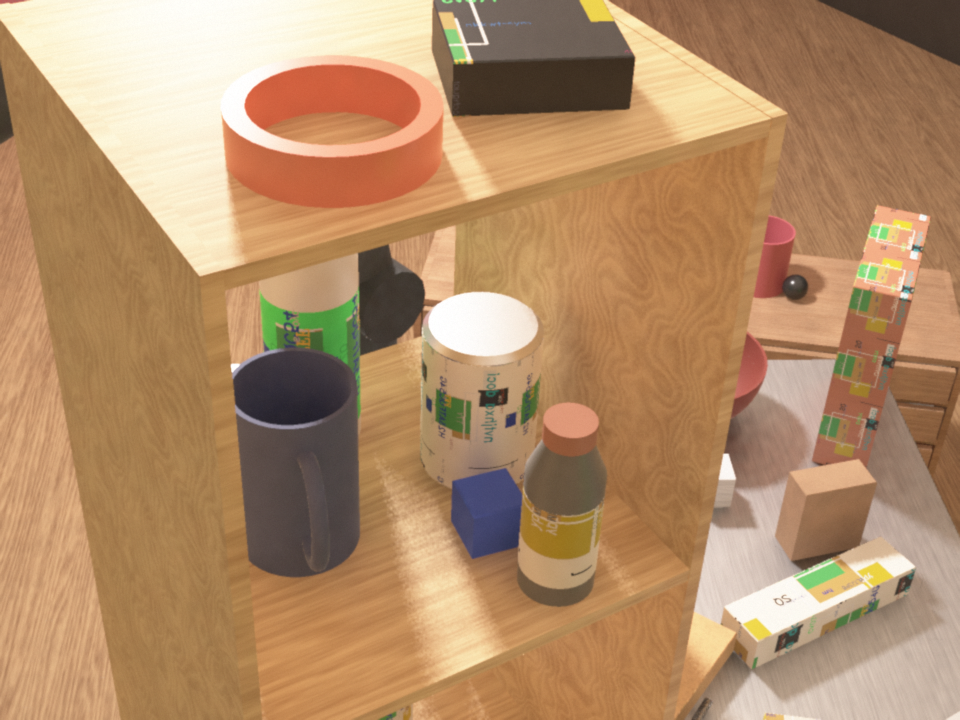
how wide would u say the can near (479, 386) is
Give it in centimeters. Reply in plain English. Probably around 7.2 cm.
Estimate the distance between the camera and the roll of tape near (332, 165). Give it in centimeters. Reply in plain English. Somewhere near 57.0 cm.
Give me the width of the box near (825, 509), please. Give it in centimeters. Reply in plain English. The box near (825, 509): about 8.4 cm.
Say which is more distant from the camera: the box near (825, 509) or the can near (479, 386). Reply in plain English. It would be the box.
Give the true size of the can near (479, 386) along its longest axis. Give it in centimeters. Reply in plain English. Looks like 11.2 cm.
